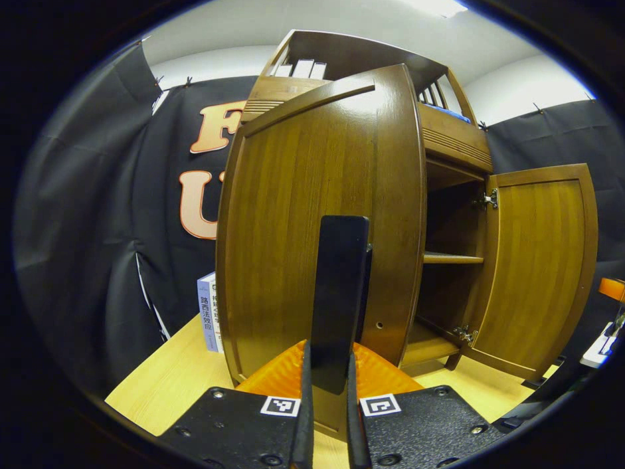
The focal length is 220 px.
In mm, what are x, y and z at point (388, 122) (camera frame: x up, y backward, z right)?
(97, -133, 55)

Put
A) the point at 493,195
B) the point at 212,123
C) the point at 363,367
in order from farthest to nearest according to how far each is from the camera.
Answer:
the point at 212,123 > the point at 493,195 > the point at 363,367

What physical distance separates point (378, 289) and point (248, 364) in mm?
278

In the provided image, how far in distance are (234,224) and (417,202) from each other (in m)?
0.244

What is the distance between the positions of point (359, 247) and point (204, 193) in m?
0.843

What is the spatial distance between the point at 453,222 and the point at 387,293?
1.646ft

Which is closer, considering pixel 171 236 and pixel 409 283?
pixel 409 283

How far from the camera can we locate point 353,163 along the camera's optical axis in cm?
15.6

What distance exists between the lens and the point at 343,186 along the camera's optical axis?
160 mm

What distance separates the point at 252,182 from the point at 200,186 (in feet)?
2.178

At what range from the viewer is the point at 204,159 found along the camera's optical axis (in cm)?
76.7

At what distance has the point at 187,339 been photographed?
1.703 feet

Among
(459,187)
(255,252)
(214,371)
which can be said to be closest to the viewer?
(255,252)

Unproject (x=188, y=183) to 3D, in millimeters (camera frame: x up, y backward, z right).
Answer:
(248, -771, -528)

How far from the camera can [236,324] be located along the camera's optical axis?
282 millimetres

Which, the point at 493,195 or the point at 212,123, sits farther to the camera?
the point at 212,123

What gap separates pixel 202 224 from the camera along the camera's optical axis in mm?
797

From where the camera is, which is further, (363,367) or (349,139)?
(349,139)

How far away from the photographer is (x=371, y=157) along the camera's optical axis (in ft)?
0.475

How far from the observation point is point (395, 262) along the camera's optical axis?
4.87 inches

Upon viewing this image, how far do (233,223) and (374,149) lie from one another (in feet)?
0.735

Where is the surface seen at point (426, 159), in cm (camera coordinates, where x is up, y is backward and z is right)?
(16.8, -34.7, 21.9)

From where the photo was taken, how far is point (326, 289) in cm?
12.0
